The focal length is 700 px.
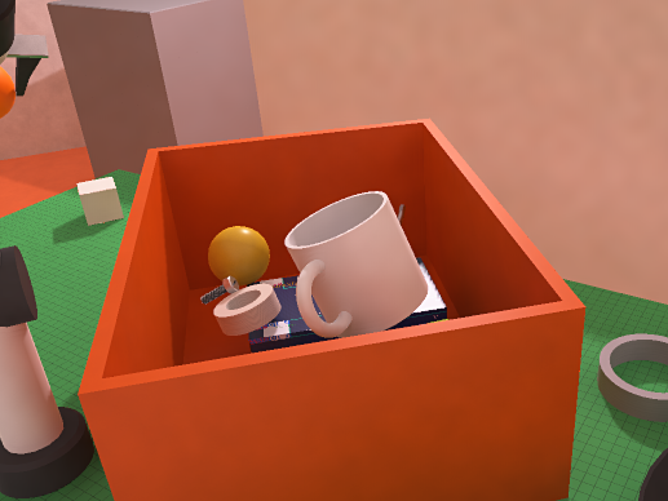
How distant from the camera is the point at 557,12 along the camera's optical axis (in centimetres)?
99.1

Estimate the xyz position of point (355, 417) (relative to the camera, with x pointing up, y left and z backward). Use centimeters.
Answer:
(-10.5, -1.5, -44.1)

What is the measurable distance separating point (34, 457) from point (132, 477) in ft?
0.54

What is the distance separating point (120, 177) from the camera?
116.8cm

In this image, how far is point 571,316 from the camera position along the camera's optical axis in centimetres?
42.8

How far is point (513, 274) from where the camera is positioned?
1.728 ft

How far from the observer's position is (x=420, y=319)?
62.0cm

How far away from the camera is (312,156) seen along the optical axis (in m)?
0.77

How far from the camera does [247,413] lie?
428 mm

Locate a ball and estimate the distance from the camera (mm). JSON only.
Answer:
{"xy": [239, 255], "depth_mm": 658}

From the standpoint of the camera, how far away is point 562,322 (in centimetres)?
42.9

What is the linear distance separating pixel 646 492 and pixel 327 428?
0.719ft

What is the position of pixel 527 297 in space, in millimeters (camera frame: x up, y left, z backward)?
(-35, -142, -502)
